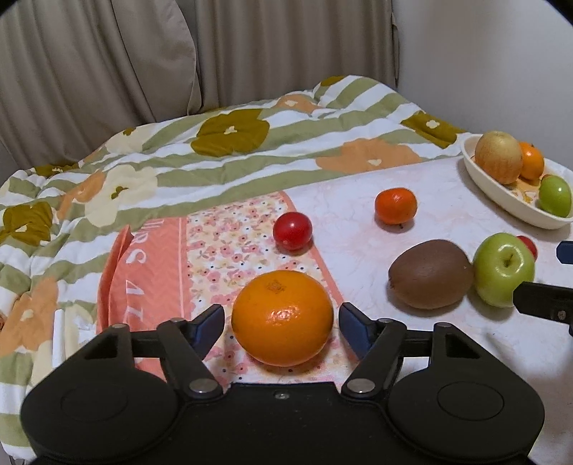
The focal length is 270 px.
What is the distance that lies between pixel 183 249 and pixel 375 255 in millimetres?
166

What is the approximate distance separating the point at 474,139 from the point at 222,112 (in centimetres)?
81.2

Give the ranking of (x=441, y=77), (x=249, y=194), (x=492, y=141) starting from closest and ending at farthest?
1. (x=492, y=141)
2. (x=249, y=194)
3. (x=441, y=77)

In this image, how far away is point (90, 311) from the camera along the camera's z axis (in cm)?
41.1

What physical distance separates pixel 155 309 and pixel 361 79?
1124 mm

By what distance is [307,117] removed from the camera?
29.56 inches

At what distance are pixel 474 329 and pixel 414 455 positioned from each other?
157 millimetres

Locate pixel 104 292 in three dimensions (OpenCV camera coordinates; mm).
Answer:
(-136, 33, 170)

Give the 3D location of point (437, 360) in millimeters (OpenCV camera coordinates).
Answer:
(48, 34, 67)

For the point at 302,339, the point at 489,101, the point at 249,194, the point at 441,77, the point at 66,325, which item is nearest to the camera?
the point at 302,339

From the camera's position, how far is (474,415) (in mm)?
40

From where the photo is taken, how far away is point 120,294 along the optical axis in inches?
7.14

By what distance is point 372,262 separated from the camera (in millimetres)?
201

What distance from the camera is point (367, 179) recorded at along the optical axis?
0.278 meters

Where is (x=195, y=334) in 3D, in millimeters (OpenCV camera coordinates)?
(-37, 37, 108)

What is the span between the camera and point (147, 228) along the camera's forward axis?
0.269 m

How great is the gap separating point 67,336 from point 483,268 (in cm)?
60.2

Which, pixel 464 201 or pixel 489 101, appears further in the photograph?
pixel 489 101

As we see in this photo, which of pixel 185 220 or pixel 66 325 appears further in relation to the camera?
pixel 66 325

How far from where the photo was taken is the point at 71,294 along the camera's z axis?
442 mm

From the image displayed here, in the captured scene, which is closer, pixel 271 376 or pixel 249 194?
pixel 271 376

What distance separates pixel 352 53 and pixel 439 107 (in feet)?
1.699

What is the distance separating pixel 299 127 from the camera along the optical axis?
722 mm
